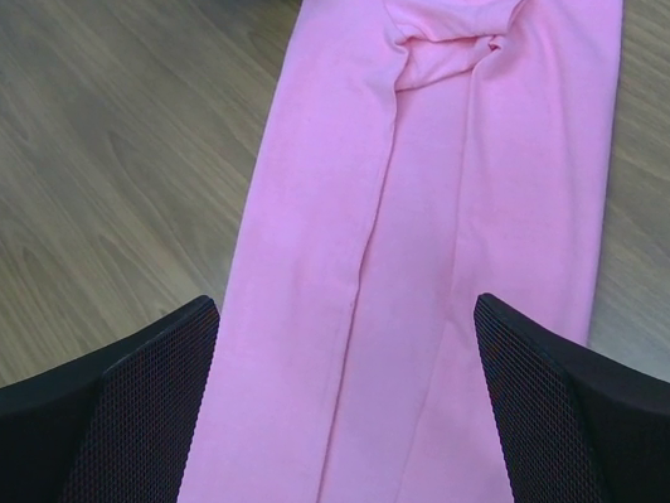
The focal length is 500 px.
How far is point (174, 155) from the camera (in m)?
0.409
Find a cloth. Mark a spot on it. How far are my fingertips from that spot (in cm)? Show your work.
Where the fingertips would meet: pixel (344, 306), depth ≈ 14.9 cm
Cloth: pixel (430, 175), depth ≈ 33.5 cm
Ahead = object depth − fingertip depth = 33.5 − 14.9 = 18.6 cm
Right of the fingertips ≈ 5.1 cm
Down from the fingertips ≈ -6.4 cm
Distance = √(ahead² + right² + down²) = √(18.6² + 5.1² + (-6.4)²) = 20.3 cm
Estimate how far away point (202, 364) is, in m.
0.136
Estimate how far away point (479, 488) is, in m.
0.291
